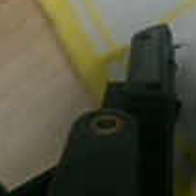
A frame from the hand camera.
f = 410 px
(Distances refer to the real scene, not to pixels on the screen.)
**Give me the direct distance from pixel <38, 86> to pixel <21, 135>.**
0.5 in

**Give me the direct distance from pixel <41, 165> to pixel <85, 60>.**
1.2 in

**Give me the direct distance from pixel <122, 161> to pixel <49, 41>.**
2.6 in

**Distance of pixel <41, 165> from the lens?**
4.3 in

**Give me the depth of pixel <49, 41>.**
4.7 in

